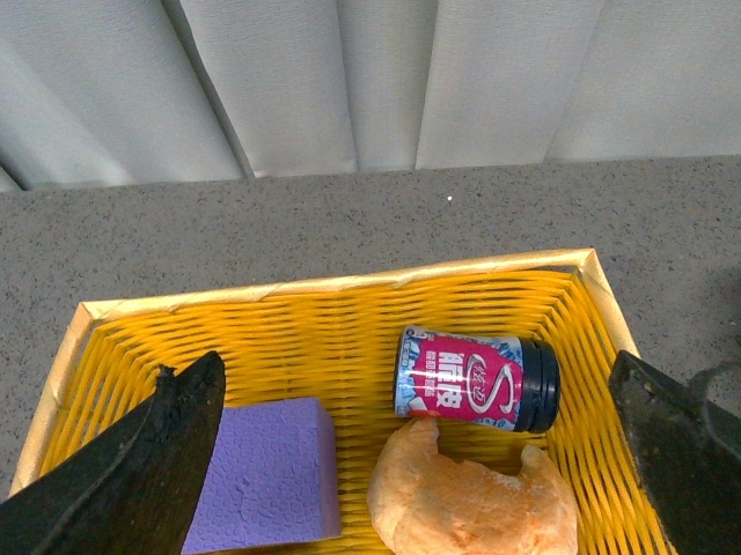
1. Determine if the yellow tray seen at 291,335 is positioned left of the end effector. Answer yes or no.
Yes
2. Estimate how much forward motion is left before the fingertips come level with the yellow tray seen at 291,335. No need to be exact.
0.13 metres
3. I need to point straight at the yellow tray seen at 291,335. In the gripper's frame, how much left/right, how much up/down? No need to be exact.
0.05 metres to the left and 0.09 metres down
